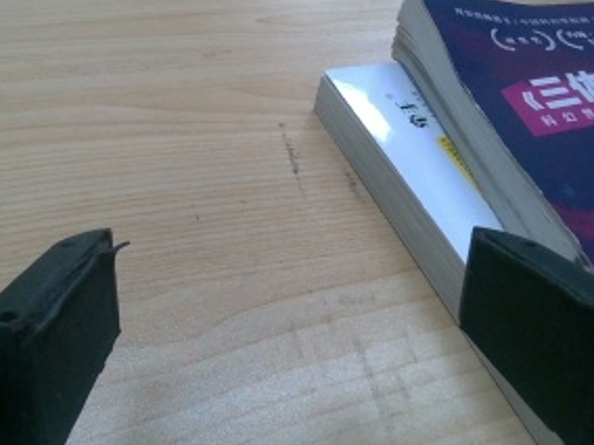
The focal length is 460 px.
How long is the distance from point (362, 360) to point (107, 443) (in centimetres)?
7.8

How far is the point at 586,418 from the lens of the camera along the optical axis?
0.074 metres

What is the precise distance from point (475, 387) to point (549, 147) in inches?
3.24

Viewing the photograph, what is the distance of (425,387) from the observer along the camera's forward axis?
0.468ft

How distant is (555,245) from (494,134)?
41mm

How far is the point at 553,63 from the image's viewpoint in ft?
0.636

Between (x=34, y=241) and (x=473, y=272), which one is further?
(x=34, y=241)

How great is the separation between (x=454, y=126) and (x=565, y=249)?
61mm

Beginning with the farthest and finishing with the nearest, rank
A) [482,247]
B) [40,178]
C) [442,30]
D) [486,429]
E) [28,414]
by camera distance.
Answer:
[442,30]
[40,178]
[486,429]
[482,247]
[28,414]

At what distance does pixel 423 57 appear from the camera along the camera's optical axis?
191 mm

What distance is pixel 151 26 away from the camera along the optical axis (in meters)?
0.228

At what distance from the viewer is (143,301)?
143mm

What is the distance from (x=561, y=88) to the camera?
0.603ft

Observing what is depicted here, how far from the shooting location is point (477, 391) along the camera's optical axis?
145 mm

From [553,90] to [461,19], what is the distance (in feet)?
0.149

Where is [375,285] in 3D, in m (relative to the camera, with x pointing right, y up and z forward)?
(0.026, -0.022, 0.161)

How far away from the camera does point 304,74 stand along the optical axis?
22.3 cm

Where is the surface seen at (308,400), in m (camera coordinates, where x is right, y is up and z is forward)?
(0.003, -0.052, 0.134)

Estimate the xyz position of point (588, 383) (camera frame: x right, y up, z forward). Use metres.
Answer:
(0.043, -0.024, 0.074)

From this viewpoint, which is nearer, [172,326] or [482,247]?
[482,247]

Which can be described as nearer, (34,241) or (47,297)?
(47,297)

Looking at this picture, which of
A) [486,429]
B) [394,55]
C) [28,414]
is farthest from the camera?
[394,55]

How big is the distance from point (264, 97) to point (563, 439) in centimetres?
17.0
